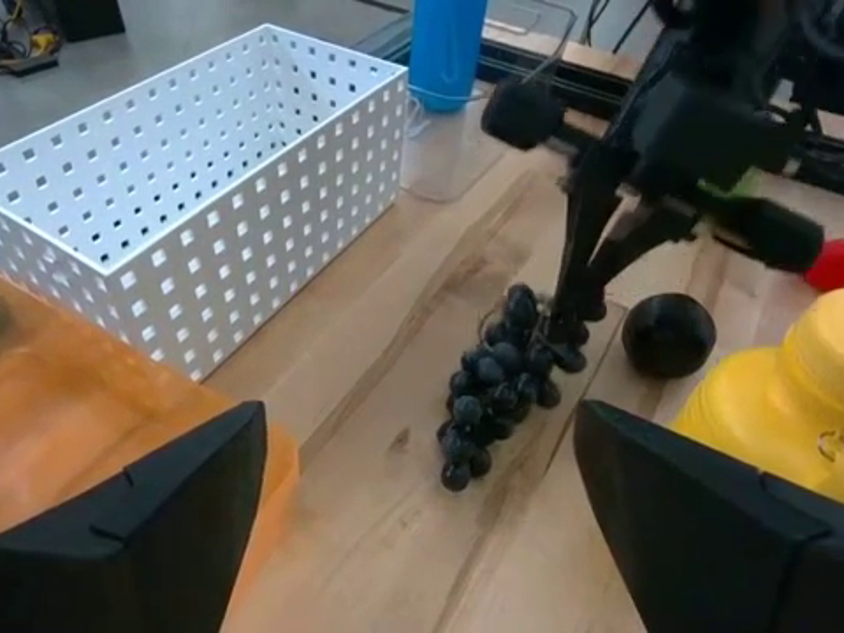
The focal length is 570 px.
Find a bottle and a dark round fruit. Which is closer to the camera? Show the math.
Bottle: at (811, 407), depth ≈ 19.0 cm
Dark round fruit: at (670, 326), depth ≈ 36.7 cm
Compare the depths: 19.0 < 36.7
Closer: bottle
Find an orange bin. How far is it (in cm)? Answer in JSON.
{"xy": [18, 405], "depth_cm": 35.9}
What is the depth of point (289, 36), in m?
0.466
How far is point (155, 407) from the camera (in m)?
0.350
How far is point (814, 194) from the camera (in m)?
0.550
